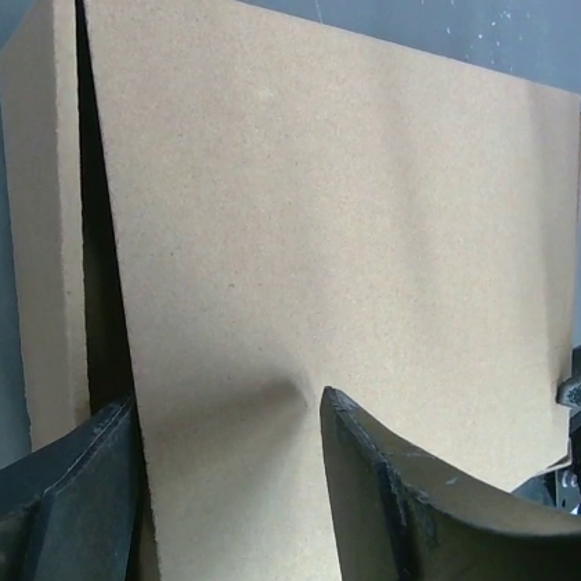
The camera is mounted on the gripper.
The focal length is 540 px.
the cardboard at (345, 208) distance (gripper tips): 6.8 centimeters
